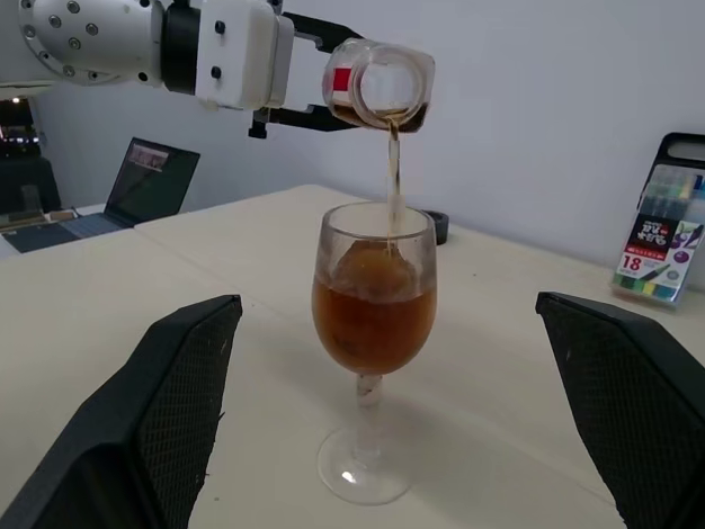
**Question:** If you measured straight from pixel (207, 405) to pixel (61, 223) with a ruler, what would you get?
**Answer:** About 105.3 cm apart.

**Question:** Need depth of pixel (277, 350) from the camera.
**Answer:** Maybe 39.3 cm.

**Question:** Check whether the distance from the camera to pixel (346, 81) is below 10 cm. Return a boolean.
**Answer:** False

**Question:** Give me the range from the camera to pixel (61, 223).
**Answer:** The camera is 93.7 cm from pixel (61, 223).

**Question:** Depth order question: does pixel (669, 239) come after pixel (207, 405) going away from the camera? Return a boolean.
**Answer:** True

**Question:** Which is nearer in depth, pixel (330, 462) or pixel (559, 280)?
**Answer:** The nearer one is pixel (330, 462).

